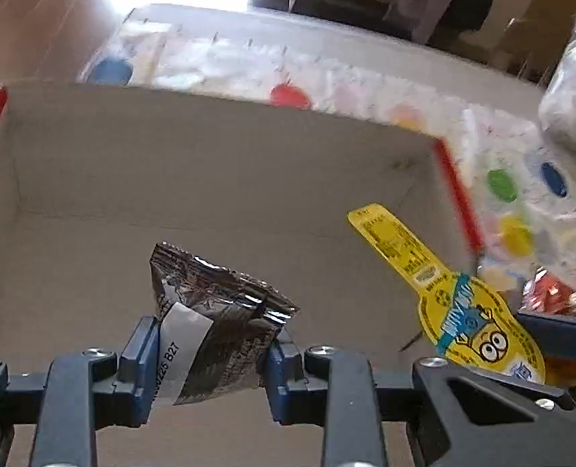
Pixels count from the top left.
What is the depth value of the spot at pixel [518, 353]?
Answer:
roughly 206 mm
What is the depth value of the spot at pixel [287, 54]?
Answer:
roughly 520 mm
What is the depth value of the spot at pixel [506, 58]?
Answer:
roughly 850 mm
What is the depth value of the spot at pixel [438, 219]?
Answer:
roughly 312 mm
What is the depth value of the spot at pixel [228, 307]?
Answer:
roughly 137 mm
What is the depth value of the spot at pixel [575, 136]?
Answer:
roughly 547 mm
